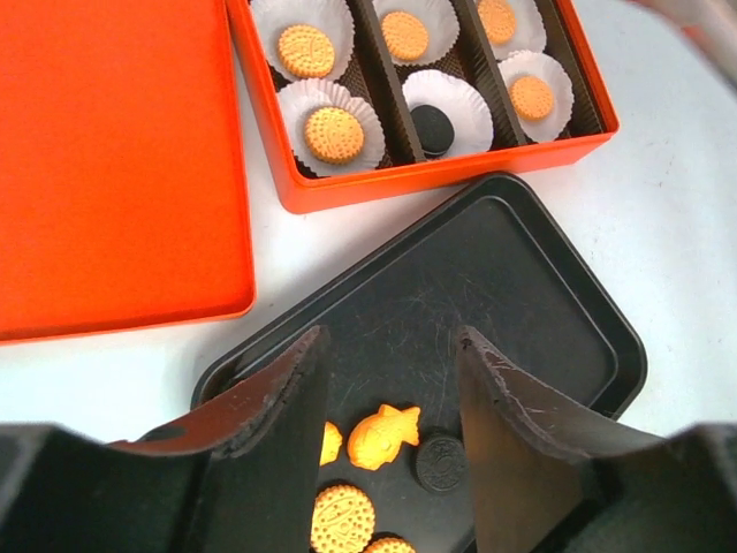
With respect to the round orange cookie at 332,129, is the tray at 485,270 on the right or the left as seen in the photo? Right.
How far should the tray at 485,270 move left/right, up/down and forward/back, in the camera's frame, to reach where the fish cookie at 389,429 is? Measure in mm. Left by 84 mm, down by 118 mm, back by 78 mm.
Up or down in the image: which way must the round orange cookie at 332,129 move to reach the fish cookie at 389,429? Down.
